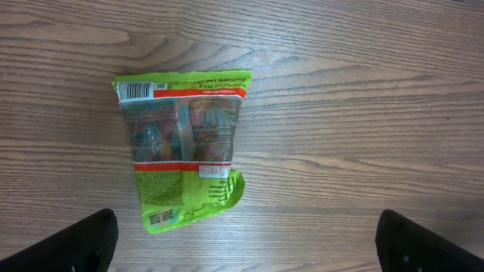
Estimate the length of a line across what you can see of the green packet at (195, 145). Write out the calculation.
Real size: about 15.3 cm
Endpoints: (180, 73), (211, 215)
Size in pixels = sqrt((211 - 180)^2 + (215 - 73)^2) = 145 px
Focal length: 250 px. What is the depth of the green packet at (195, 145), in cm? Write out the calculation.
Distance = focal length * real size / size in pixels = 250 * 15.3 / 145 = 26.4 cm
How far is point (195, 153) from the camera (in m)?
0.245
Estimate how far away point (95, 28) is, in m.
0.248
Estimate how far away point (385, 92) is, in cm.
31.4
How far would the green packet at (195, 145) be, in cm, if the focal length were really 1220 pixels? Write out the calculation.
Distance = focal length * real size / size in pixels = 1220 * 15.3 / 145 = 128.7 cm
